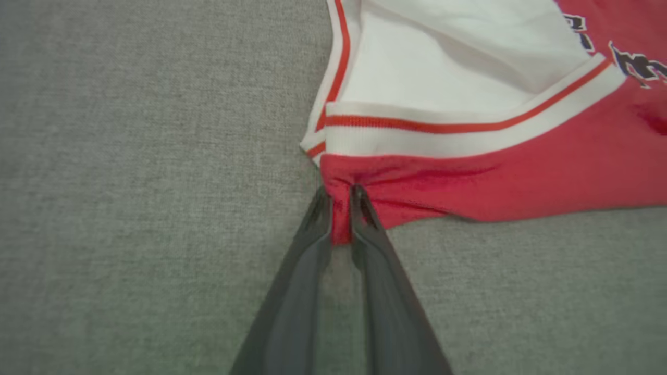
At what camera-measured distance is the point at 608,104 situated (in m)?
0.124

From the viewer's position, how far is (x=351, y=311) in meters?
0.087

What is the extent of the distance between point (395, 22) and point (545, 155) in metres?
0.096

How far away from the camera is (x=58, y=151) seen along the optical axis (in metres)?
0.089

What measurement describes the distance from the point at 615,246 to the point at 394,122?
125mm

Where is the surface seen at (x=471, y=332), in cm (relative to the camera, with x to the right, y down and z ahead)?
(5.1, 5.7, 9.2)

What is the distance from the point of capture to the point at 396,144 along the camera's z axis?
0.318ft

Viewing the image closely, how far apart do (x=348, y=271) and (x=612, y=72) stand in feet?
0.527

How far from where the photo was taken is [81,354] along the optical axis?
7.2cm

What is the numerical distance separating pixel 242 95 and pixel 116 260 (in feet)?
0.250

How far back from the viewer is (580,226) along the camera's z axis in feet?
0.375

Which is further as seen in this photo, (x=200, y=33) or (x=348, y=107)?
(x=200, y=33)

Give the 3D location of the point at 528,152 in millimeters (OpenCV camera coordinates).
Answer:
(89, -11, 115)

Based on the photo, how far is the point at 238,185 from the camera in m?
0.095

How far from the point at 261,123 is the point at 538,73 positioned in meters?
0.136

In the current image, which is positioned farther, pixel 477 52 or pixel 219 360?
pixel 477 52

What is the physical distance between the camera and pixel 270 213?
9.4 centimetres

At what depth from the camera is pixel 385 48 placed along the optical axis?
11.8 centimetres

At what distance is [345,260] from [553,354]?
9.1 centimetres

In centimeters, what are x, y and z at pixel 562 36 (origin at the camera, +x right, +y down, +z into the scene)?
(11.9, -7.3, 12.8)

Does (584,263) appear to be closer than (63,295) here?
No
